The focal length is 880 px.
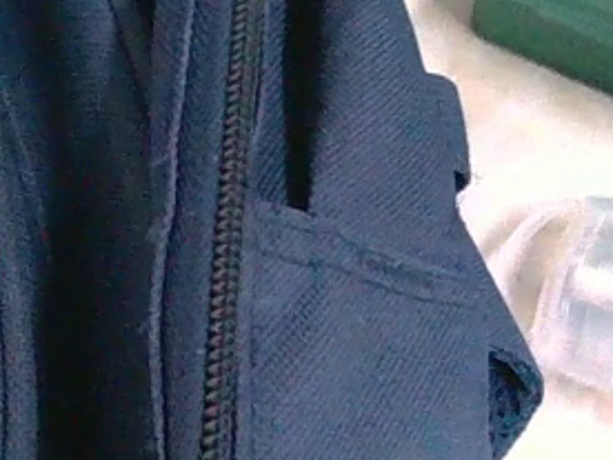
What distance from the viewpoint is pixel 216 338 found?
0.097 m

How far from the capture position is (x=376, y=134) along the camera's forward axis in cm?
14.1

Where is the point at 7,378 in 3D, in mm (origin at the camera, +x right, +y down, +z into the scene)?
(-42, 21, 117)

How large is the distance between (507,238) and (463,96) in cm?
4.0

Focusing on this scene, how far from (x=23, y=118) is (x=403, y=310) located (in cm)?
6.7

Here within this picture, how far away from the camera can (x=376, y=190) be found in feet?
0.450

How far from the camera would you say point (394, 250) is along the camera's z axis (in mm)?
135

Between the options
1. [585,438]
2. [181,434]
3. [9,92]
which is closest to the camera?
[181,434]

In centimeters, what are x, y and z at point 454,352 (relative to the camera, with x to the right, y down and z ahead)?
(2.2, 1.9, 13.7)

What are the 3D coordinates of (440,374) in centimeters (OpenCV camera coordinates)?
(2.0, 2.2, 13.5)

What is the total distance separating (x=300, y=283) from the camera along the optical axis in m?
0.123

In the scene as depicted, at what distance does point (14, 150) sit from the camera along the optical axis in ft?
0.440

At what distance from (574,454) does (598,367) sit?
0.019 m

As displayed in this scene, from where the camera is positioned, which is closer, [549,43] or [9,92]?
[9,92]

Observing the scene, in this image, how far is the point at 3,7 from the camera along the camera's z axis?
0.144 meters

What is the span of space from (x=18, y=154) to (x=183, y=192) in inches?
1.57

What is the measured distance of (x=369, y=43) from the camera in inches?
5.78

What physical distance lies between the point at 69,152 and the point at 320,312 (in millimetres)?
48

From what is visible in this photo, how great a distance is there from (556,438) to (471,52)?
9.9cm

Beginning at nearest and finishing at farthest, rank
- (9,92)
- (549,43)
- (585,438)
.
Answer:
(9,92) < (585,438) < (549,43)

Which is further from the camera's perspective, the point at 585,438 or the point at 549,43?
the point at 549,43

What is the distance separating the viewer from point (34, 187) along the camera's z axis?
0.134 metres
